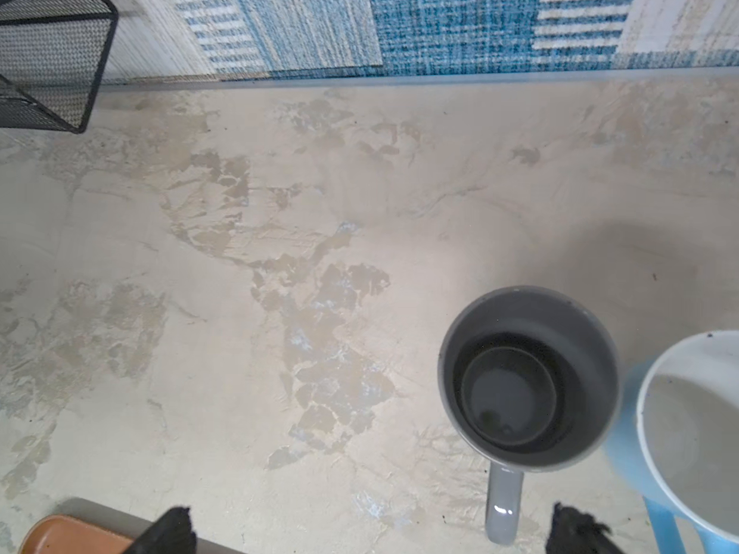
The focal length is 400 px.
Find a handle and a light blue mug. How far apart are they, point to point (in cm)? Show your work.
Handle: pixel (503, 494), depth ≈ 18.7 cm
Light blue mug: pixel (702, 447), depth ≈ 25.4 cm
Difference across the image ≈ 14.7 cm
Depth difference = 25.4 - 18.7 = 6.7 cm
Distance = sqrt(difference across the image^2 + depth difference^2) = sqrt(14.7^2 + 6.7^2) = 16.2 cm
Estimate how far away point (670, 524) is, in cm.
22.2
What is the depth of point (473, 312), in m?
0.204
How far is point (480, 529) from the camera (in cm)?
27.4
